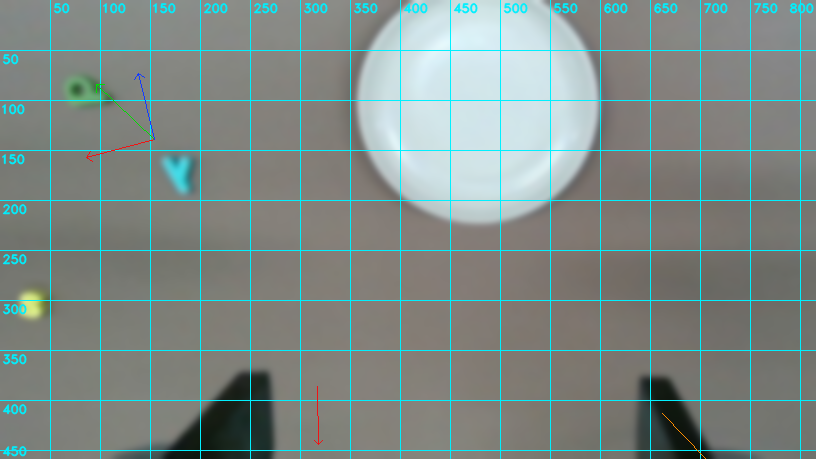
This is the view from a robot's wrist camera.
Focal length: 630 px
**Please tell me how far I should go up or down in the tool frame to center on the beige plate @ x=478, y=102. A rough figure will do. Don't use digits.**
Up by seven centimetres.

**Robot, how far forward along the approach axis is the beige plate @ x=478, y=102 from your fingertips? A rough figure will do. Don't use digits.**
Thirty-eight centimetres.

